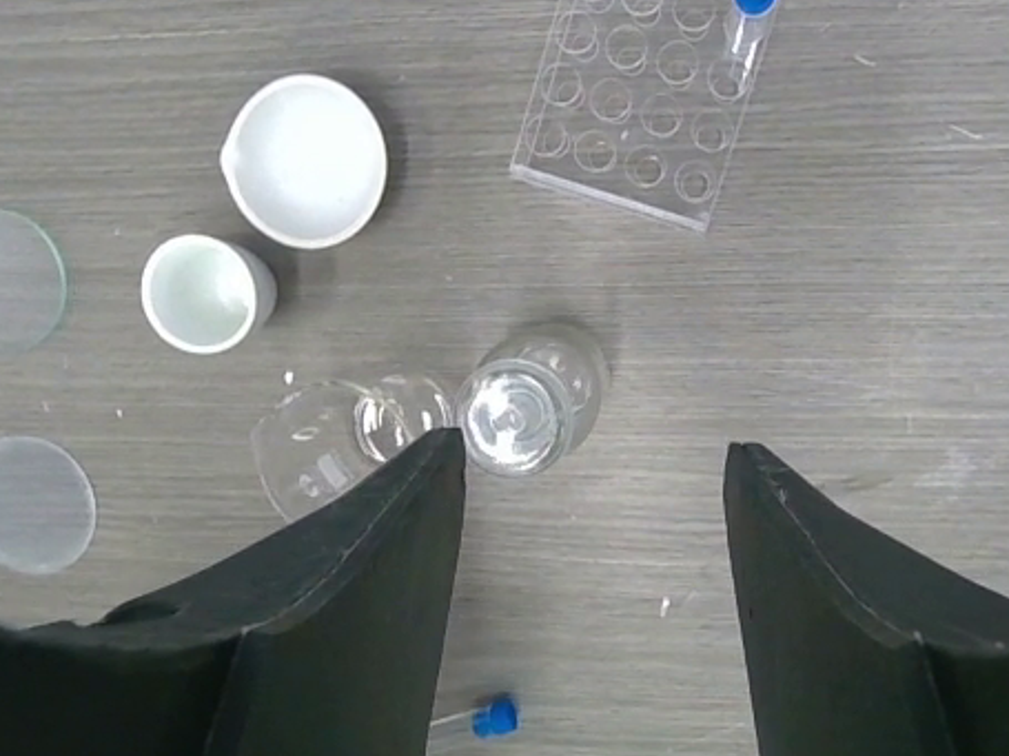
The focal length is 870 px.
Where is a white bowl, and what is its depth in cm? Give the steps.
Position in the image: (304, 147)
Endpoints: (247, 103), (364, 220)
Apparent size = sqrt((364 - 247)^2 + (220 - 103)^2) = 165 px
True size ≈ 6.4 cm
Depth = focal length * true size / apparent size = 870 * 6.4 / 165 = 33.7 cm
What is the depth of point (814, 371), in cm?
34.7
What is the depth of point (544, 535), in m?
0.367
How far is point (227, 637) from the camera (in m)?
0.062
